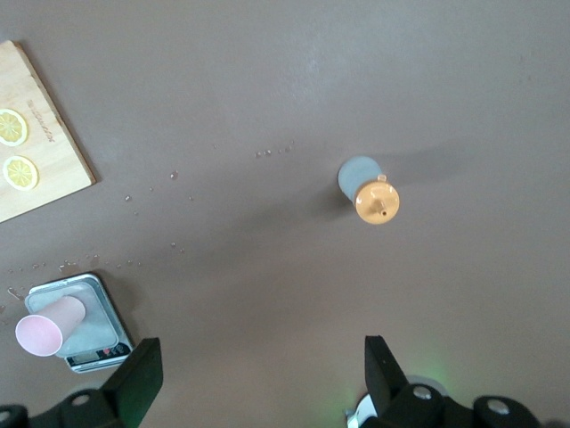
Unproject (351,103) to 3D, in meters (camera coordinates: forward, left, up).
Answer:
(0.534, -0.100, 0.173)

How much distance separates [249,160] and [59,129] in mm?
314

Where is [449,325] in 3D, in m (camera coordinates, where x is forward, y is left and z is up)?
(0.645, -0.305, -0.206)

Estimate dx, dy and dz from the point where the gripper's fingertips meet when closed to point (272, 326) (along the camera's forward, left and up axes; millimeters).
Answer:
(505, 17, -156)

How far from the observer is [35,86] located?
537mm

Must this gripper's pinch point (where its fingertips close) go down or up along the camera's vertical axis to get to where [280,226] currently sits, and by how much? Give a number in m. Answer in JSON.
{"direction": "up", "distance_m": 0.041}

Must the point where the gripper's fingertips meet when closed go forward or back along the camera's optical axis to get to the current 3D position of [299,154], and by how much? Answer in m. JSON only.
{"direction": "forward", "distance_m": 0.399}

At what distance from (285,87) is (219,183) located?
189 millimetres

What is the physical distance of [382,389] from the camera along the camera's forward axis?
12.1cm

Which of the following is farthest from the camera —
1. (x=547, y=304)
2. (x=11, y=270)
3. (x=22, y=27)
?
(x=11, y=270)

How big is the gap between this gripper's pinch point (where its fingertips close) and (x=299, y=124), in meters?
0.437

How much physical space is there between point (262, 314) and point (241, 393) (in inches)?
8.03

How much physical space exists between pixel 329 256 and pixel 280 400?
350 mm

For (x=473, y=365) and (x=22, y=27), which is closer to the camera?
(x=22, y=27)

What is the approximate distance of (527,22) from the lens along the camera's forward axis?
485 millimetres

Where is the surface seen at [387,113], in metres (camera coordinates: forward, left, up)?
(0.535, -0.157, 0.158)

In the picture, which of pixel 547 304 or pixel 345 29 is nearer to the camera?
pixel 345 29

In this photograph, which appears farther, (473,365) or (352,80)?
(473,365)

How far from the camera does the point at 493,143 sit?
21.22 inches

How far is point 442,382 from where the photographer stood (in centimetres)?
68.7

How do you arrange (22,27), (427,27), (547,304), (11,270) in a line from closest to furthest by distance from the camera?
(427,27) → (22,27) → (547,304) → (11,270)

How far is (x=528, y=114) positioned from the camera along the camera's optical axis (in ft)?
1.715

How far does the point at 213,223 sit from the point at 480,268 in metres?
0.479

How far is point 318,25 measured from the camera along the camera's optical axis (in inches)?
19.78

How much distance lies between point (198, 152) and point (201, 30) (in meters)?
0.184

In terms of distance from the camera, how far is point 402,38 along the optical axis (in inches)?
19.74

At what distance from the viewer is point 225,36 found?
51.4 cm
